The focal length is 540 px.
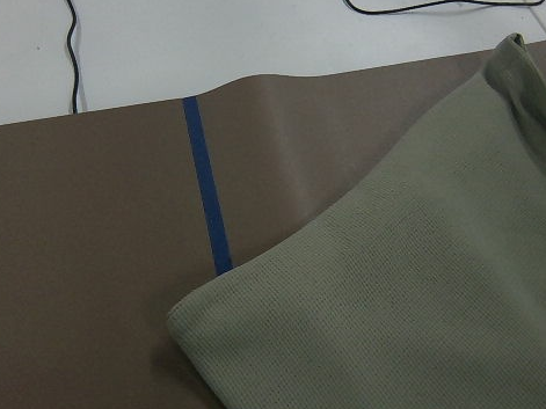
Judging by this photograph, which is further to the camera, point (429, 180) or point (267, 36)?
point (267, 36)

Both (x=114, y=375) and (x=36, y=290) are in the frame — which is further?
(x=36, y=290)

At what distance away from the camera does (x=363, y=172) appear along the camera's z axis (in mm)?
359

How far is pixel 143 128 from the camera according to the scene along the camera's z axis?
1.223ft

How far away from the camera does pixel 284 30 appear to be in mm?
572

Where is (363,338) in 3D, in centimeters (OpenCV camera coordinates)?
(5.1, 7.6, 30.4)

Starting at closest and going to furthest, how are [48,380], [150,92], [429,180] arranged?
[48,380] < [429,180] < [150,92]

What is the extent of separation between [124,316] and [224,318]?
0.055 meters

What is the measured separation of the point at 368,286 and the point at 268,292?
0.194 feet

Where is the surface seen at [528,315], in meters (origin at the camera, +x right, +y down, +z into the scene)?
(0.150, 0.065, 0.312)

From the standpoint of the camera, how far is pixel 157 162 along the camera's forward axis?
0.359m

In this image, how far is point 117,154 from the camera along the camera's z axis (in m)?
0.361

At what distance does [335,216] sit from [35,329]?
18.4 cm

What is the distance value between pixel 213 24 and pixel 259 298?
36.1cm

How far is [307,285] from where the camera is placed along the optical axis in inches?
12.56

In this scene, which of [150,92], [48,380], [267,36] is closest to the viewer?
[48,380]

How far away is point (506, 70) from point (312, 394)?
11.29 inches

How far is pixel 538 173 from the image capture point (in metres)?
0.363

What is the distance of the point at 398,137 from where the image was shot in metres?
0.375

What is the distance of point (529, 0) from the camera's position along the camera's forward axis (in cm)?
61.0

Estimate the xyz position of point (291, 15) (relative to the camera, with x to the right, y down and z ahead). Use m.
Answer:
(0.020, -0.207, 0.584)

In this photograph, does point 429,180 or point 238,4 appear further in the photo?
point 238,4

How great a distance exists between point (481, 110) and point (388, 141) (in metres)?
0.079
